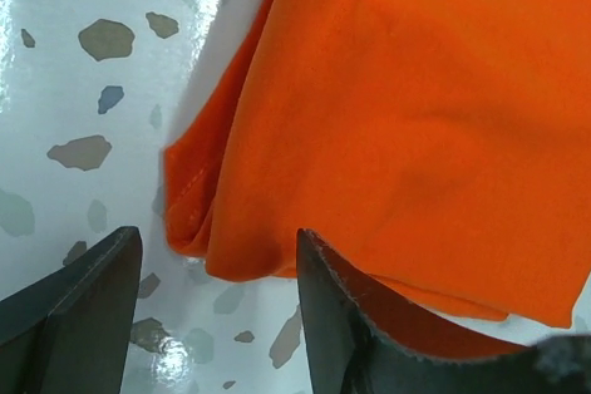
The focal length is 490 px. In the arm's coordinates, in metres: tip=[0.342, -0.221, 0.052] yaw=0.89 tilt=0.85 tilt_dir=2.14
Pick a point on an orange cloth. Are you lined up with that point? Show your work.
Orange cloth: pixel (424, 103)
Where the gripper would land if lowered vertically: (205, 230)
Gap right in the image ≈ 0.086 m
Gap up in the image ≈ 0.044 m
Image right, in the arm's axes = (cos(yaw), sin(yaw)) = (cos(0.89), sin(0.89)) = (0.629, 0.777)
Image up, in the arm's axes = (-sin(yaw), cos(yaw)) = (-0.777, 0.629)
Move = gap right * image right + gap up * image up = 0.086 * (0.629, 0.777) + 0.044 * (-0.777, 0.629) = (0.020, 0.094) m
New position = tip + move = (0.342, -0.221) + (0.020, 0.094) = (0.362, -0.127) m
Length of the move = sqrt(0.020^2 + 0.094^2) = 0.096 m
Lined up (within 0.02 m)? 0.096 >= 0.02, so no
